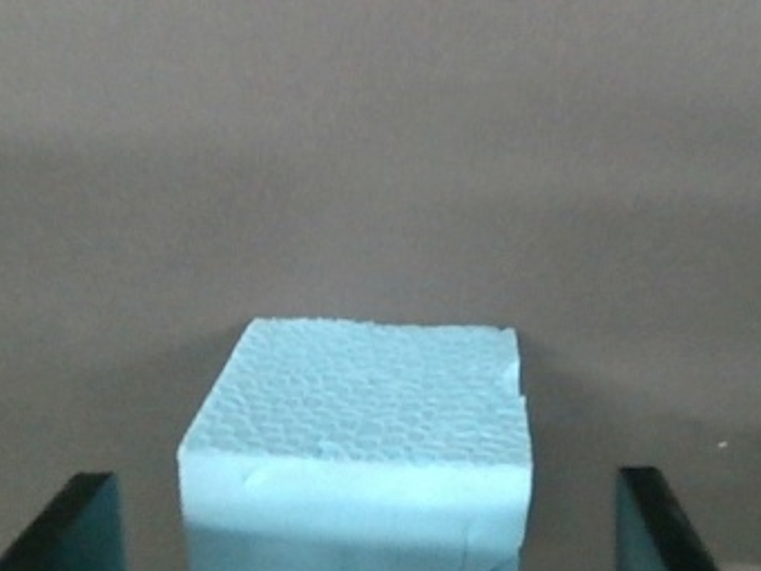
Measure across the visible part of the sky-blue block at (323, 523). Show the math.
True span ~ 5.3 cm
Opposite edges: (186, 523), (523, 523)
Apparent span = 523 - 186 = 337 px
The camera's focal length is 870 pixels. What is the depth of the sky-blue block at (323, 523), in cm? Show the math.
Distance = focal length * true span / apparent span = 870 * 5.3 / 337 = 13.7 cm
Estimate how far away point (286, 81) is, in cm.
18.3
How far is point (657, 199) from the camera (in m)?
0.19
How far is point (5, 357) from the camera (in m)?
0.20
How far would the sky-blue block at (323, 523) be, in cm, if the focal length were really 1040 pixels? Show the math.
Distance = focal length * true span / apparent span = 1040 * 5.3 / 337 = 16.4 cm
